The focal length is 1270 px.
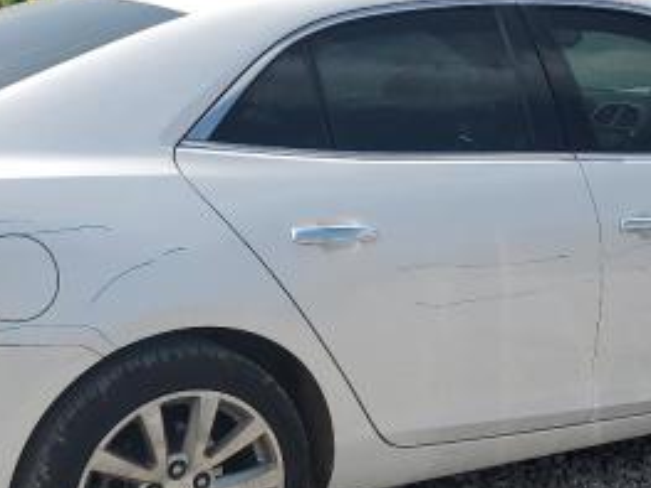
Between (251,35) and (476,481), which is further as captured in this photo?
(476,481)

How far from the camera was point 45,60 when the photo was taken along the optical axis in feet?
10.5

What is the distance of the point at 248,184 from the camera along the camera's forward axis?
3.11 m

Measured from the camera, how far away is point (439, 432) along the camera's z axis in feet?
11.4

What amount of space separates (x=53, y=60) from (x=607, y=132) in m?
1.62

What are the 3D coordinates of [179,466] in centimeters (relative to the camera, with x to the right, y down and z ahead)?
(-35, 54, 306)

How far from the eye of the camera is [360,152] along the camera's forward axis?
3313 millimetres

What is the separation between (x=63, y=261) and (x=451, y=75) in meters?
1.29

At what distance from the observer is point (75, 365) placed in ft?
9.36

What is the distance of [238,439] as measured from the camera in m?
3.12

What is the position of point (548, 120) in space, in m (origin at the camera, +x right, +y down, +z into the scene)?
(0.64, -0.35, 3.65)

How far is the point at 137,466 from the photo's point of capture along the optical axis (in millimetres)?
3013

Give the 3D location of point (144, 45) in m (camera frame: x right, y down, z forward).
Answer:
(-0.45, -0.49, 3.19)

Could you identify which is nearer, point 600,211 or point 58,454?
point 58,454

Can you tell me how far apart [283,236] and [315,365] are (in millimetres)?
344

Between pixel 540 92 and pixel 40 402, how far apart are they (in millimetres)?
1704

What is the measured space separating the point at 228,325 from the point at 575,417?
1235 millimetres

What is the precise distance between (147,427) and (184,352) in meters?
0.20

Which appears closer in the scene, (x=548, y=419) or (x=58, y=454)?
(x=58, y=454)

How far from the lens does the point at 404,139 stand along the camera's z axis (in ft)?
11.2

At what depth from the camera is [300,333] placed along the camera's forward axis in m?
3.14
